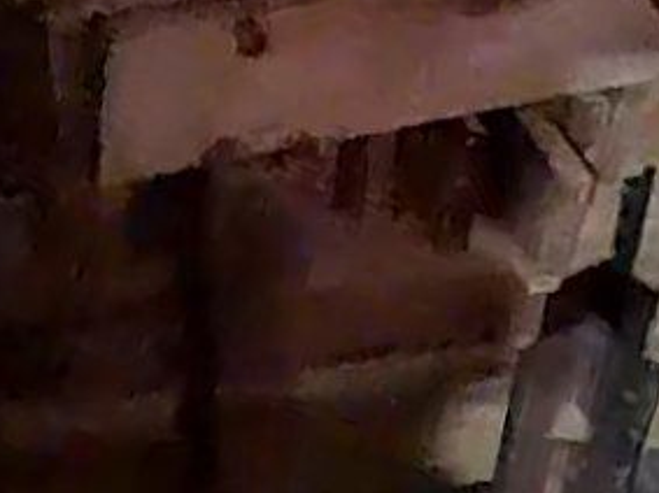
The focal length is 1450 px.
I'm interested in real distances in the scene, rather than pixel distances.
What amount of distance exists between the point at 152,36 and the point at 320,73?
0.08 m

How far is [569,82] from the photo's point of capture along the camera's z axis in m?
0.73

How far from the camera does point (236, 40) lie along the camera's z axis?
0.65 metres

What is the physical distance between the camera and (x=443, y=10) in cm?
68.5

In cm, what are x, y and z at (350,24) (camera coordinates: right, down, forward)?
(1.0, -10.3, 66.9)

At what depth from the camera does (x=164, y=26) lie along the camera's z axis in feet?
2.08

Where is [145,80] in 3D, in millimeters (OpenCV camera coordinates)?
(-82, -74, 650)

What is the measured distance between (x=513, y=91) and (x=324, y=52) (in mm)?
109

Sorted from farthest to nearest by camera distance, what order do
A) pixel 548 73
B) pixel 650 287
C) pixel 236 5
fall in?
pixel 650 287, pixel 548 73, pixel 236 5

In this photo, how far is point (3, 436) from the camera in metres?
0.88

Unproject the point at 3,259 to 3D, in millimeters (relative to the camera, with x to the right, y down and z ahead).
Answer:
(-193, 8, 867)

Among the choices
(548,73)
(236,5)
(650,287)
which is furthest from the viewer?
(650,287)

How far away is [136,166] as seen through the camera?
0.68m

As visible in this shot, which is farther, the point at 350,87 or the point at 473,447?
the point at 473,447

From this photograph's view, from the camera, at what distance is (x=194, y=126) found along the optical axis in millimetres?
669

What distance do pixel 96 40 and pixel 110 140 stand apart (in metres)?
0.05

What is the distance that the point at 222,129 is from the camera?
670 millimetres

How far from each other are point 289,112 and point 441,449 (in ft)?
1.25

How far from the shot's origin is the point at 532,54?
71.3 cm

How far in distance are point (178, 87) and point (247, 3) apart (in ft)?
0.16

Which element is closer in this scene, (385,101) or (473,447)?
(385,101)

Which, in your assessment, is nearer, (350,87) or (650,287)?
(350,87)

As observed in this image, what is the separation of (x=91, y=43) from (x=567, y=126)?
0.836 ft
